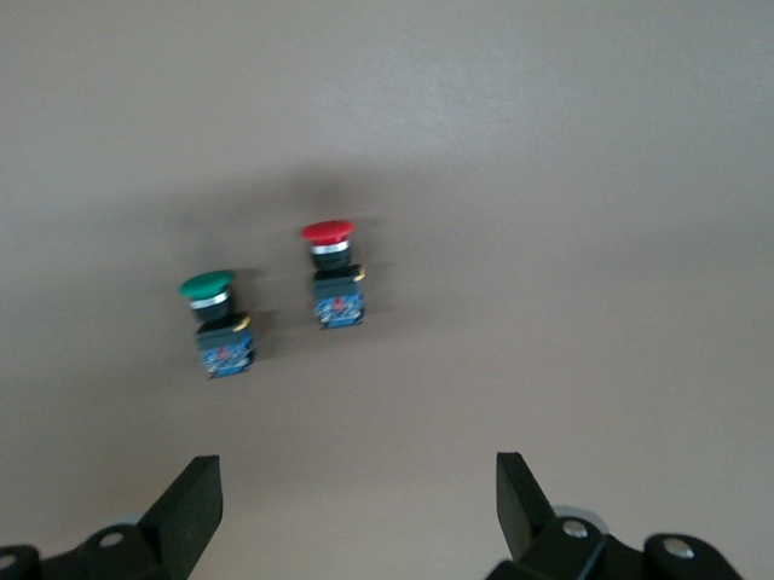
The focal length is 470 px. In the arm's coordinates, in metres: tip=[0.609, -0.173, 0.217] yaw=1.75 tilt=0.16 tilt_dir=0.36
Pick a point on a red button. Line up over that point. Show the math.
Red button: pixel (327, 232)
Where the gripper would land: (365, 289)
Offset right in the image ≈ -0.027 m
Offset up in the image ≈ 0.051 m
Image right, in the arm's axes = (cos(yaw), sin(yaw)) = (cos(1.75), sin(1.75)) = (-0.178, 0.984)
Image up, in the arm's axes = (-sin(yaw), cos(yaw)) = (-0.984, -0.178)
Move = offset right * image right + offset up * image up = -0.027 * (-0.178, 0.984) + 0.051 * (-0.984, -0.178) = (-0.045, -0.036) m
Target = tip + move = (0.609, -0.173) + (-0.045, -0.036) = (0.564, -0.209) m
Distance to move = sqrt((-0.045)^2 + (-0.036)^2) = 0.058 m
Lined up already (within 0.02 m)? 0.058 >= 0.02, so no
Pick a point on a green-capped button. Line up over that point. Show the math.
Green-capped button: pixel (202, 286)
Where the gripper would land: (365, 289)
Offset right in the image ≈ -0.123 m
Offset up in the image ≈ 0.012 m
Image right, in the arm's axes = (cos(yaw), sin(yaw)) = (cos(1.75), sin(1.75)) = (-0.178, 0.984)
Image up, in the arm's axes = (-sin(yaw), cos(yaw)) = (-0.984, -0.178)
Move = offset right * image right + offset up * image up = -0.123 * (-0.178, 0.984) + 0.012 * (-0.984, -0.178) = (0.010, -0.123) m
Target = tip + move = (0.609, -0.173) + (0.010, -0.123) = (0.619, -0.296) m
Distance to move = sqrt(0.010^2 + (-0.123)^2) = 0.123 m
Lined up already (within 0.02 m)? 0.123 >= 0.02, so no
